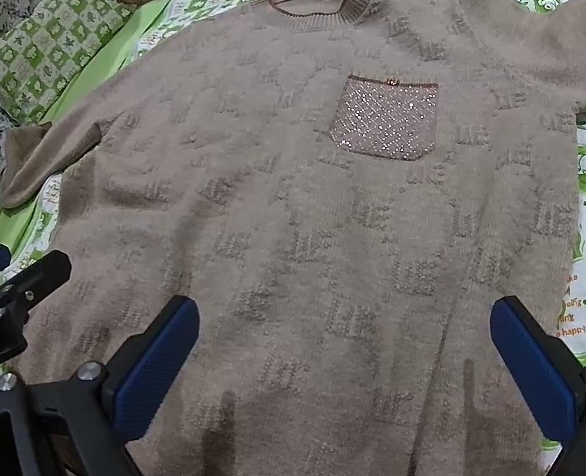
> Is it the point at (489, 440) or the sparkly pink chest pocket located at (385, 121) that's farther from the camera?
the sparkly pink chest pocket located at (385, 121)
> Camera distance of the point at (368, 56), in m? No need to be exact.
0.29 m
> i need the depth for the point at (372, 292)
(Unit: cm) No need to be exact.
18 cm
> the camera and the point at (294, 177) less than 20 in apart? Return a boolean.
true
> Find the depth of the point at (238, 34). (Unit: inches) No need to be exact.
15 in
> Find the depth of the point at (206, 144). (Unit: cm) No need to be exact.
29 cm
